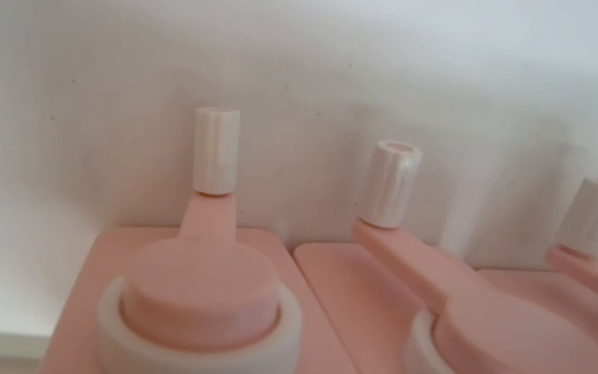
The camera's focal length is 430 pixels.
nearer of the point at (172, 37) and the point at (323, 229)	point at (172, 37)
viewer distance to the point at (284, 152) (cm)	12.9
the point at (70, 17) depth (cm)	10.1
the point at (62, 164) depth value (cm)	11.1
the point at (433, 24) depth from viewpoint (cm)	12.9
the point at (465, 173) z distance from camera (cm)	14.8
